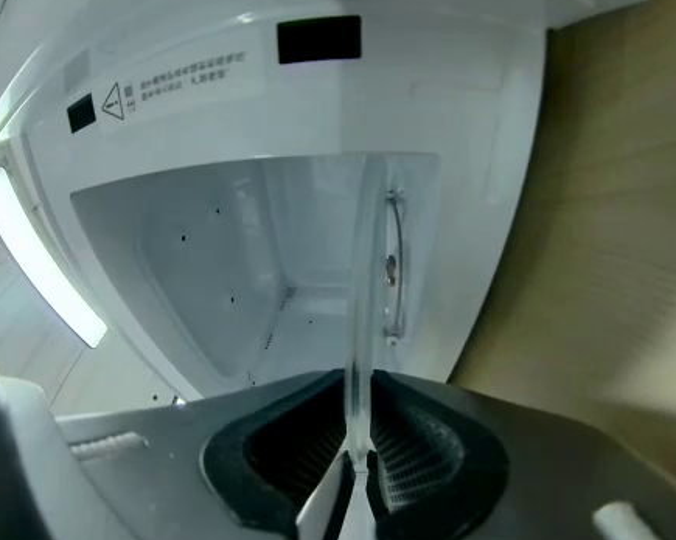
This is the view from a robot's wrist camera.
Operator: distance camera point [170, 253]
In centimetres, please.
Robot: 17.7 centimetres
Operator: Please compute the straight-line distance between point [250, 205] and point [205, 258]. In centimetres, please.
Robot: 11.1 centimetres
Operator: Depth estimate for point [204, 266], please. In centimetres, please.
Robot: 22.4 centimetres
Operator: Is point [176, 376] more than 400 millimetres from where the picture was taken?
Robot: No
